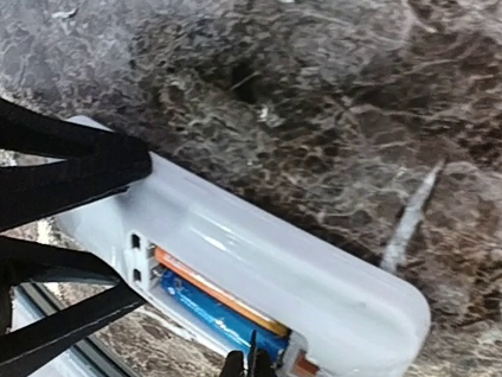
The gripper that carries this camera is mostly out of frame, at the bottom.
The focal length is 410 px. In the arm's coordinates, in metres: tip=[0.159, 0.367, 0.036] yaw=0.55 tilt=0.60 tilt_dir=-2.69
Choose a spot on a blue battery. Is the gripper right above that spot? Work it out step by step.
Blue battery: at (221, 319)
Where the gripper would land: (294, 311)
Error right in the picture ≈ -0.011 m
Error up in the picture ≈ 0.007 m
Picture right, in the arm's axes = (cos(yaw), sin(yaw)) = (cos(0.55), sin(0.55)) = (0.853, 0.523)
Picture up, in the arm's axes = (-sin(yaw), cos(yaw)) = (-0.523, 0.853)
Move = error right · picture right + error up · picture up = -0.011 · (0.853, 0.523) + 0.007 · (-0.523, 0.853) = (-0.013, 0.000) m
Goal = tip + move = (0.159, 0.367) + (-0.013, 0.000) = (0.146, 0.367) m
Distance to move = √((-0.013)² + 0.000²) = 0.013 m
Lined up (within 0.02 m)? 0.013 < 0.02, so yes
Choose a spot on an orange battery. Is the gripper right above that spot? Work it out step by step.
Orange battery: at (171, 262)
Where the gripper would land: (294, 311)
Error right in the picture ≈ -0.029 m
Error up in the picture ≈ 0.018 m
Picture right, in the arm's axes = (cos(yaw), sin(yaw)) = (cos(0.55), sin(0.55)) = (0.853, 0.523)
Picture up, in the arm's axes = (-sin(yaw), cos(yaw)) = (-0.523, 0.853)
Move = error right · picture right + error up · picture up = -0.029 · (0.853, 0.523) + 0.018 · (-0.523, 0.853) = (-0.034, 0.000) m
Goal = tip + move = (0.159, 0.367) + (-0.034, 0.000) = (0.125, 0.367) m
Distance to move = √((-0.034)² + 0.000²) = 0.034 m
Lined up (within 0.02 m)? 0.034 ≥ 0.02, so no
